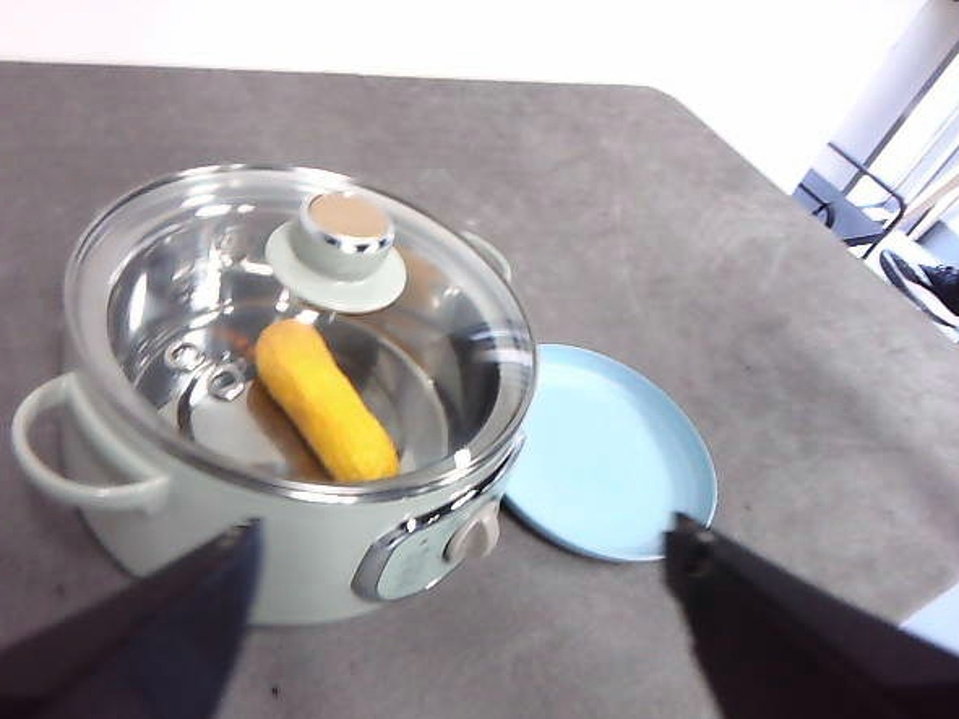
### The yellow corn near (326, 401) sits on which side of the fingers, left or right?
It's left for the yellow corn near (326, 401).

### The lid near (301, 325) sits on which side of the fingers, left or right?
It's left for the lid near (301, 325).

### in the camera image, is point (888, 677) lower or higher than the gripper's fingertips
Point (888, 677) is lower in the camera image.

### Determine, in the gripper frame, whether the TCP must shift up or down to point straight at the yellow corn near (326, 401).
Shift down.

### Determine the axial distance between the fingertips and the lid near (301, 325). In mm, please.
321 mm forward.

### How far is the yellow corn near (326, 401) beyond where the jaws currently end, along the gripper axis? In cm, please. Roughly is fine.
27 cm forward.

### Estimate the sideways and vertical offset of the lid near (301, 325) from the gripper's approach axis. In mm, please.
You'd move 101 mm left and 49 mm down.

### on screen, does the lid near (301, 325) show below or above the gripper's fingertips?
The lid near (301, 325) appears above the gripper's fingertips in the picture.

